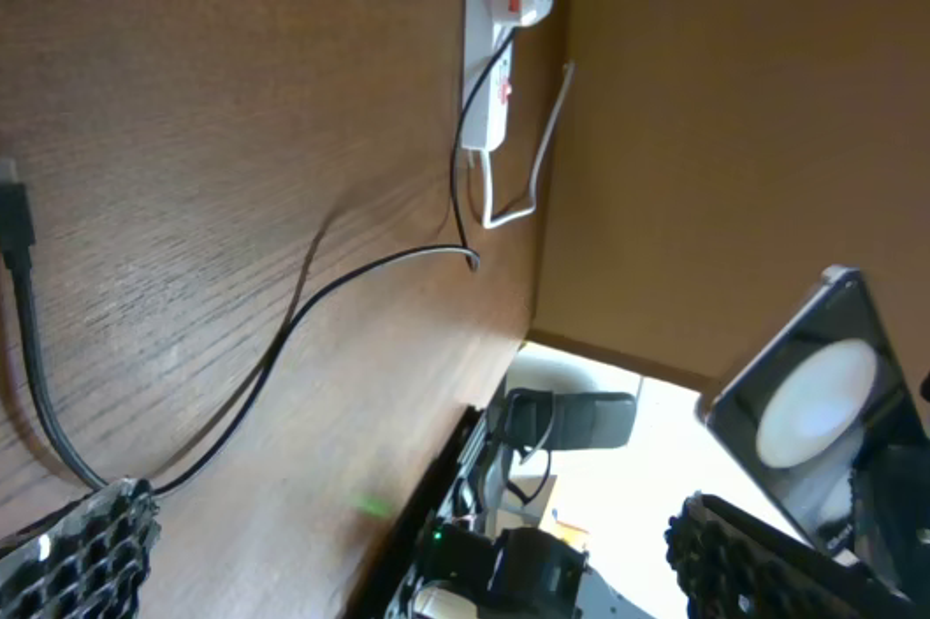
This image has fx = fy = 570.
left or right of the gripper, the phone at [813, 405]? Right
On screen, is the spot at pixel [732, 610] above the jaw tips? No
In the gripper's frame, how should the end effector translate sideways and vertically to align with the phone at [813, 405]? 5.7in to the right; 1.9in down
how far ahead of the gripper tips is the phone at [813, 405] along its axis 4.1in
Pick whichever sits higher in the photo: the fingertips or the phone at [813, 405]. The phone at [813, 405]
